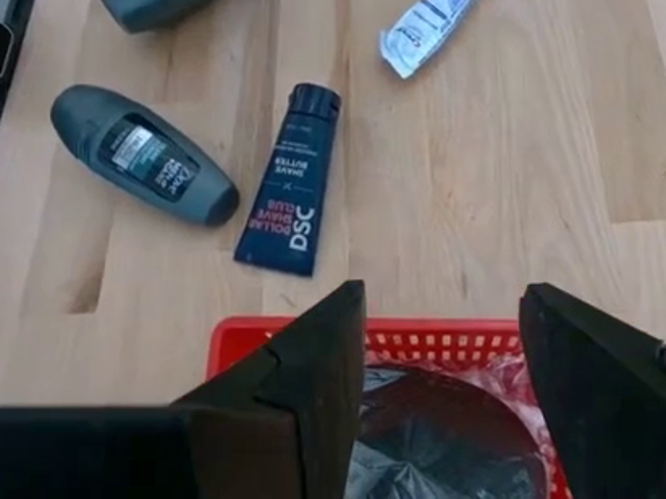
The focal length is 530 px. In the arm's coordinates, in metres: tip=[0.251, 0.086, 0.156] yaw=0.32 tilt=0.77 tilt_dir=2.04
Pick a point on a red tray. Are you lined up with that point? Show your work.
Red tray: at (404, 351)
Spot straight below the gripper: (459, 369)
Error right in the image ≈ -0.023 m
Error up in the image ≈ 0.008 m
Image right, in the arm's axes = (cos(yaw), sin(yaw)) = (cos(0.32), sin(0.32)) = (0.949, 0.315)
Image up, in the arm's axes = (-sin(yaw), cos(yaw)) = (-0.315, 0.949)
Move = error right × image right + error up × image up = -0.023 × (0.949, 0.315) + 0.008 × (-0.315, 0.949) = (-0.024, 0.000) m
Goal = tip + move = (0.251, 0.086) + (-0.024, 0.000) = (0.227, 0.086) m
Distance to move = √((-0.024)² + 0.000²) = 0.024 m
Lined up (within 0.02 m)? 0.024 ≥ 0.02, so no
